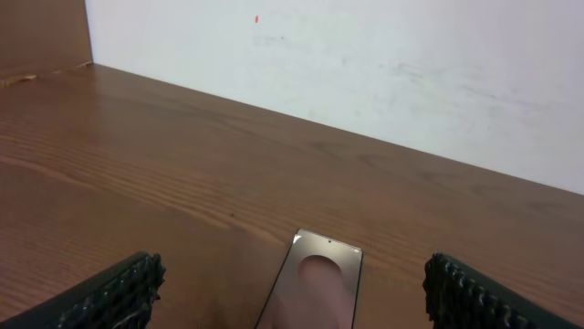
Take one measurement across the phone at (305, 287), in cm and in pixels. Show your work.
True span ≈ 7.7 cm
Edges: (277, 277), (355, 305)
Apparent span = sqrt((355 - 277)^2 + (305 - 277)^2) = 83 px
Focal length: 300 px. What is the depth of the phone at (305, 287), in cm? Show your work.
Distance from the camera = focal length * true span / apparent span = 300 * 7.7 / 83 = 27.8 cm
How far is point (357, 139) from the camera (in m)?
0.590
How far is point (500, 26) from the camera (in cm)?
48.6
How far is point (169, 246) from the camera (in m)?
0.291
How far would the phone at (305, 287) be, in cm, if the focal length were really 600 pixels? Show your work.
Distance from the camera = focal length * true span / apparent span = 600 * 7.7 / 83 = 55.7 cm
